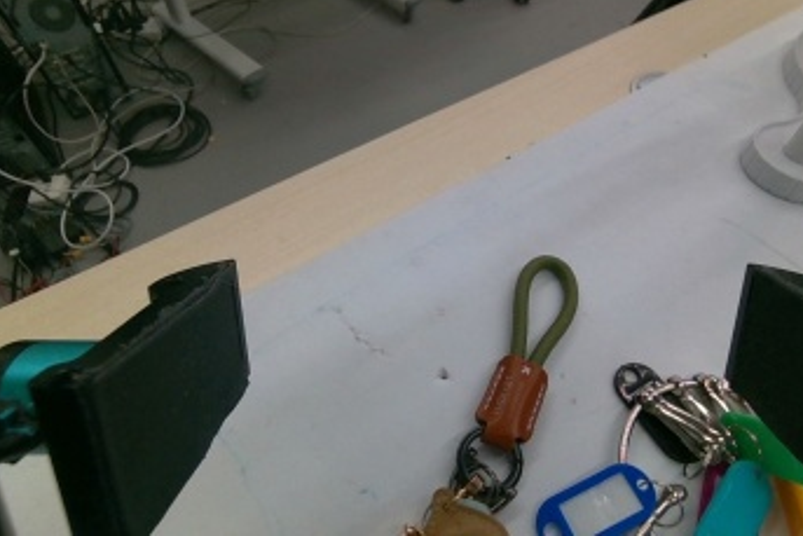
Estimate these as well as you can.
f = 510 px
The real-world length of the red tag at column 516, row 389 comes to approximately 4 centimeters.
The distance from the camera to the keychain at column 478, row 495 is 19 centimeters.
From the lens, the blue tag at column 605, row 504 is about 20 centimeters away.
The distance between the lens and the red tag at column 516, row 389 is 21 centimeters.
